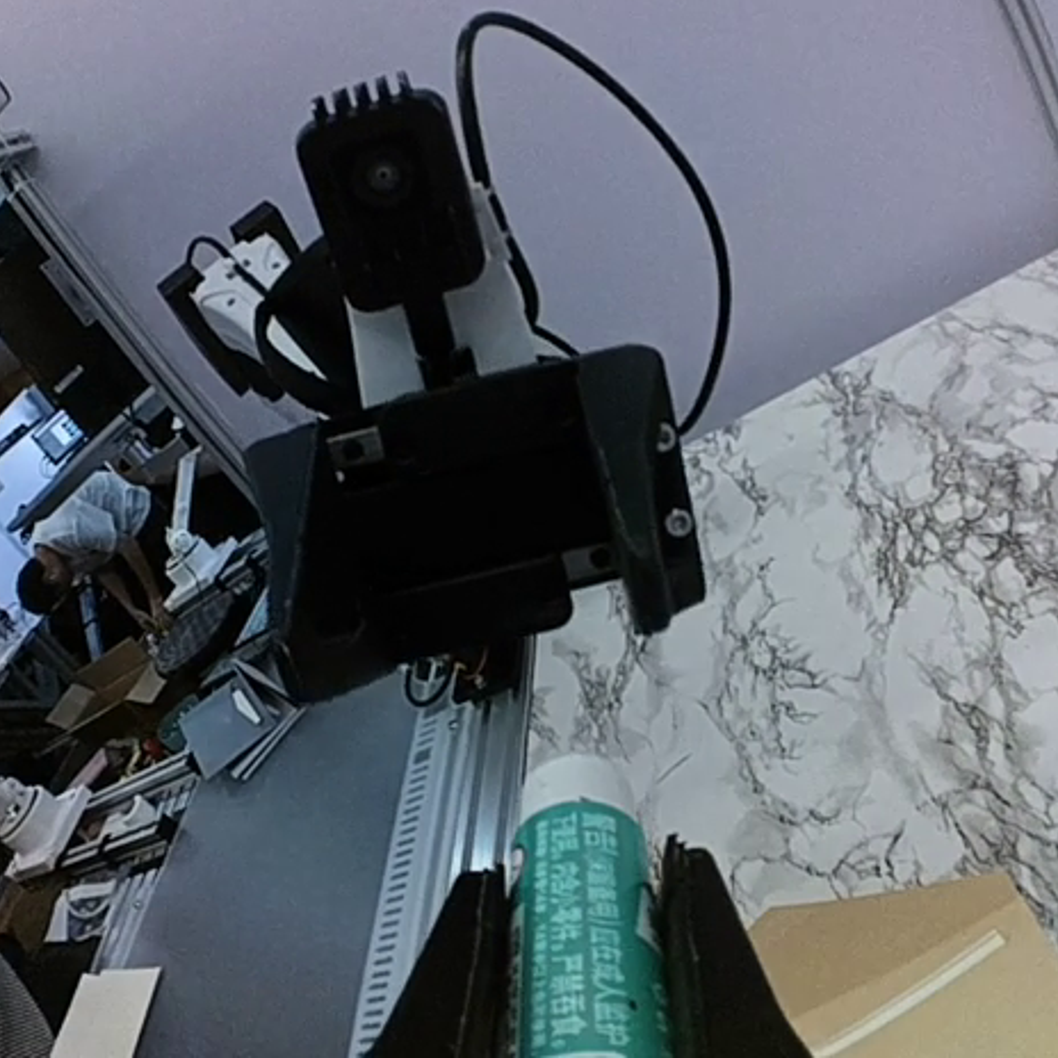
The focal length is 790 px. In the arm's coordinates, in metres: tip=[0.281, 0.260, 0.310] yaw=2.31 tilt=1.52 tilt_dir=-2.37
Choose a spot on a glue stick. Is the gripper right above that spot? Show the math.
Glue stick: at (587, 988)
Spot straight below the gripper: (560, 905)
Gap right in the image ≈ 0.009 m
Gap up in the image ≈ -0.019 m
Image right, in the arm's axes = (cos(yaw), sin(yaw)) = (cos(2.31), sin(2.31)) = (-0.674, 0.739)
Image up, in the arm's axes = (-sin(yaw), cos(yaw)) = (-0.739, -0.674)
Move = gap right * image right + gap up * image up = 0.009 * (-0.674, 0.739) + (-0.019) * (-0.739, -0.674) = (0.008, 0.019) m
Goal = tip + move = (0.281, 0.260) + (0.008, 0.019) = (0.289, 0.279) m
Distance to move = sqrt(0.008^2 + 0.019^2) = 0.021 m
Lined up (within 0.02 m)? 0.021 >= 0.02, so no
